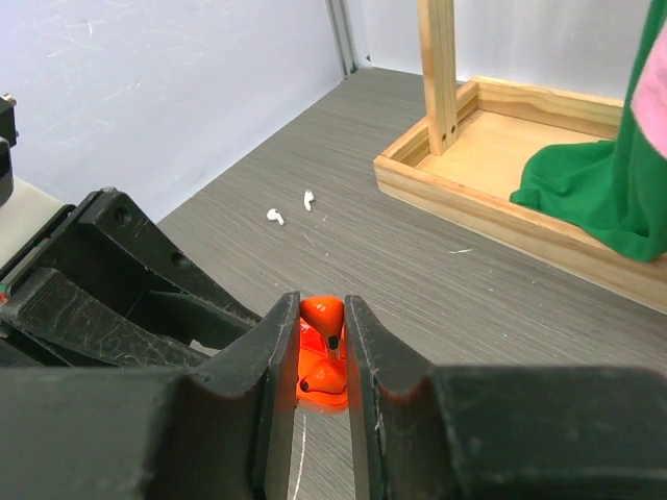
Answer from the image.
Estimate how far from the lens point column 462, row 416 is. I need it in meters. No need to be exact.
about 0.03 m
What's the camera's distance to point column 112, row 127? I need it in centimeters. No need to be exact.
about 60 cm
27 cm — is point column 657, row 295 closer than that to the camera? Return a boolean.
false
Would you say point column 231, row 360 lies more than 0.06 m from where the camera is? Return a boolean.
true
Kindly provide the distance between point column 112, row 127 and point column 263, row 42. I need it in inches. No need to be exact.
about 12 in
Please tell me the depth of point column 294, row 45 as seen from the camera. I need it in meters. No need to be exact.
about 0.77 m
